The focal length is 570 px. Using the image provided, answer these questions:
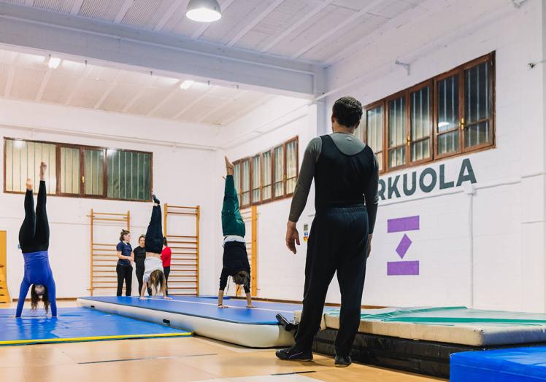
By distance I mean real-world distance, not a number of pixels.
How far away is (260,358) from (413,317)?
935mm

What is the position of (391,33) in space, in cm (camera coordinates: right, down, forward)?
(178, -236, 855)

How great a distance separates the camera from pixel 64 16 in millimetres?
8141

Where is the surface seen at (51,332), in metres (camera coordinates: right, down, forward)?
(-1.75, 1.12, 4.50)

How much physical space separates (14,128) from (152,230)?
5.86m

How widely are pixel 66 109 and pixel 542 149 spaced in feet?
33.3

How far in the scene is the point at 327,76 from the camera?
1019cm

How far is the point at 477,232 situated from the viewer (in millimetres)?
6906

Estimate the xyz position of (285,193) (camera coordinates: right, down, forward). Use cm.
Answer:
(25, 5, 1160)

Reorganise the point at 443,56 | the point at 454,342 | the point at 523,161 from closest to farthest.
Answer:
1. the point at 454,342
2. the point at 523,161
3. the point at 443,56

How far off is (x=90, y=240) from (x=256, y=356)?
1012 centimetres

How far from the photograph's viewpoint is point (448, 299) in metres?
7.18

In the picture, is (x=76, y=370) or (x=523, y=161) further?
(x=523, y=161)

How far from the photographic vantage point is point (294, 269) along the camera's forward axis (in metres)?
11.0

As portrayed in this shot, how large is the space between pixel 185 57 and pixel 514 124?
5.07 m

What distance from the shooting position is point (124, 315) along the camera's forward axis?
6.76 m

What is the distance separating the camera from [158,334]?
4.50 metres

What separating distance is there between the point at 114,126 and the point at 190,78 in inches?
187

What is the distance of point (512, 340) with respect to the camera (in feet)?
8.59

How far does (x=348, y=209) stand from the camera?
3115mm

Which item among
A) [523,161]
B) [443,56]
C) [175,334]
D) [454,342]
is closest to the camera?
[454,342]

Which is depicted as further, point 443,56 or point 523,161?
point 443,56
